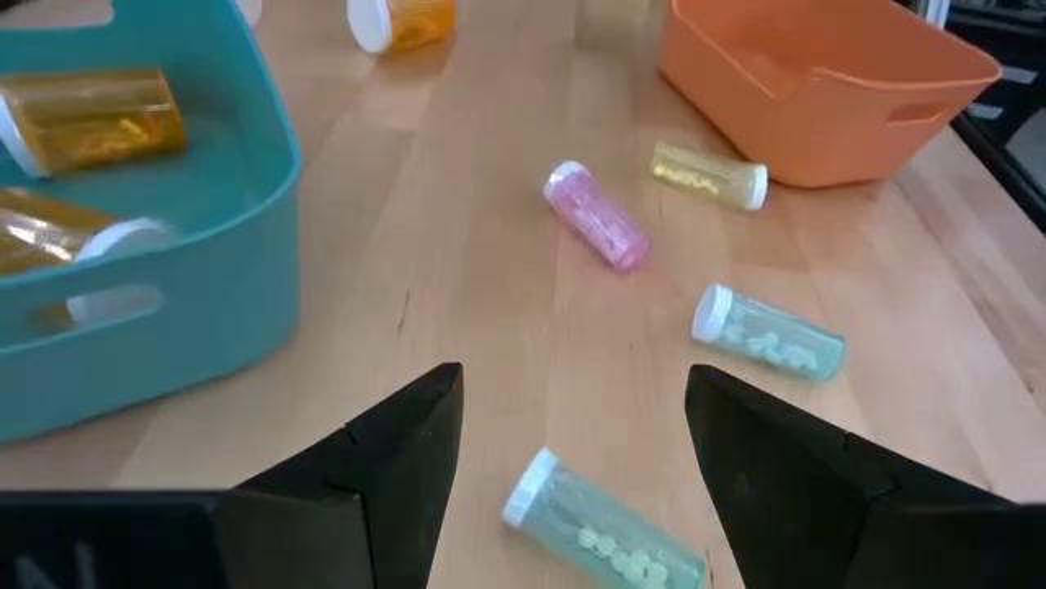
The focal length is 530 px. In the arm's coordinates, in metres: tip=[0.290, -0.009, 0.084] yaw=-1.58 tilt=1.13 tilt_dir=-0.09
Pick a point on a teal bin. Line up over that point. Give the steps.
Teal bin: at (77, 373)
Going straight down, the gripper lands at: (509, 559)
Error right in the image ≈ -0.139 m
Error up in the image ≈ 0.032 m
Image right, in the arm's axes = (cos(yaw), sin(yaw)) = (cos(-1.58), sin(-1.58)) = (-0.009, -1.000)
Image up, in the arm's axes = (-sin(yaw), cos(yaw)) = (1.000, -0.009)
Move = error right × image right + error up × image up = -0.139 × (-0.009, -1.000) + 0.032 × (1.000, -0.009) = (0.033, 0.139) m
New position = tip + move = (0.290, -0.009) + (0.033, 0.139) = (0.323, 0.130) m
Distance to move = √(0.033² + 0.139²) = 0.143 m
Lined up already (within 0.02 m)? 0.143 ≥ 0.02, so no
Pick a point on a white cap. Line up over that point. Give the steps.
White cap: at (543, 465)
Going straight down, the gripper lands at: (509, 559)
Error right in the image ≈ 0.008 m
Error up in the image ≈ 0.023 m
Image right, in the arm's axes = (cos(yaw), sin(yaw)) = (cos(-1.58), sin(-1.58)) = (-0.009, -1.000)
Image up, in the arm's axes = (-sin(yaw), cos(yaw)) = (1.000, -0.009)
Move = error right × image right + error up × image up = 0.008 × (-0.009, -1.000) + 0.023 × (1.000, -0.009) = (0.023, -0.008) m
New position = tip + move = (0.290, -0.009) + (0.023, -0.008) = (0.313, -0.017) m
Distance to move = √(0.023² + (-0.008)²) = 0.024 m
Lined up already (within 0.02 m)? 0.024 ≥ 0.02, so no
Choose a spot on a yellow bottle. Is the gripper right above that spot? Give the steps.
Yellow bottle: at (89, 120)
Going straight down, the gripper lands at: (509, 559)
Error right in the image ≈ -0.212 m
Error up in the image ≈ 0.171 m
Image right, in the arm's axes = (cos(yaw), sin(yaw)) = (cos(-1.58), sin(-1.58)) = (-0.009, -1.000)
Image up, in the arm's axes = (-sin(yaw), cos(yaw)) = (1.000, -0.009)
Move = error right × image right + error up × image up = -0.212 × (-0.009, -1.000) + 0.171 × (1.000, -0.009) = (0.173, 0.210) m
New position = tip + move = (0.290, -0.009) + (0.173, 0.210) = (0.463, 0.201) m
Distance to move = √(0.173² + 0.210²) = 0.272 m
Lined up (within 0.02 m)? 0.272 ≥ 0.02, so no
